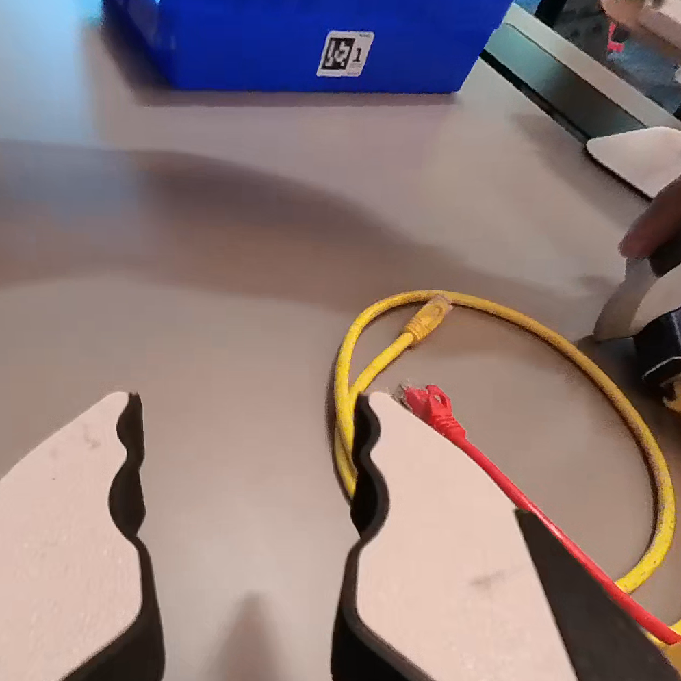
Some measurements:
Pixel (611, 485) is how far from pixel (161, 22)? Report lengths in metres. Return JSON.
Answer:
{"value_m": 0.367}
Which one's further back, pixel (300, 633) or pixel (576, 202)? Return JSON.
Answer:
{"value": "pixel (576, 202)"}
Find the distance between pixel (576, 202) and pixel (456, 53). Report lengths in metres. Return JSON.
Answer:
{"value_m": 0.160}
How far is pixel (161, 22) from where the picture was taken? Report lengths in metres. Return JSON.
Answer:
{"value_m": 0.367}
what depth is pixel (456, 53) at
Report lengths in metres. Return JSON.
Answer:
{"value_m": 0.514}
